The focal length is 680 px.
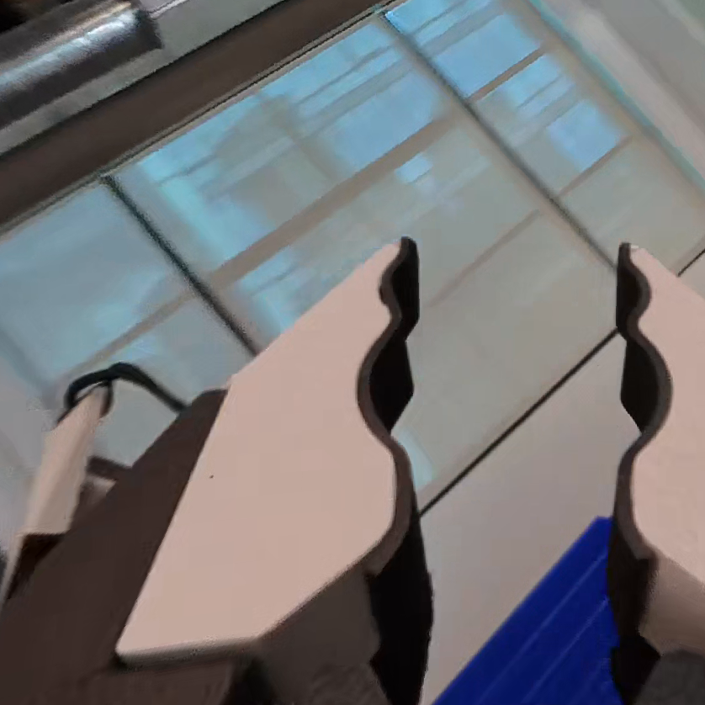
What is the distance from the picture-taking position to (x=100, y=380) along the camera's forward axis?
350mm

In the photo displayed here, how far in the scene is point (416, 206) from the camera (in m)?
3.236

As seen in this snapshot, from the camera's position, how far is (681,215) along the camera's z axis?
315.2 cm

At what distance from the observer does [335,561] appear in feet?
0.243

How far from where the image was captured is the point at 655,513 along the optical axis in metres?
0.070

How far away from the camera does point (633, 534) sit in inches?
2.69

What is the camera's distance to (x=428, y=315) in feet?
10.264

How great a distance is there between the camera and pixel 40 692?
0.070 meters
